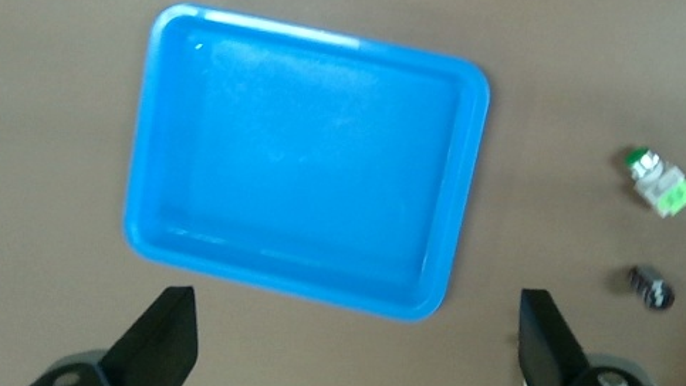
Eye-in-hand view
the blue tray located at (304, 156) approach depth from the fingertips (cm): 39.9
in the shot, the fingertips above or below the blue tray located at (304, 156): below
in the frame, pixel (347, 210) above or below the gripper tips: above
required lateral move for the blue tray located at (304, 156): left
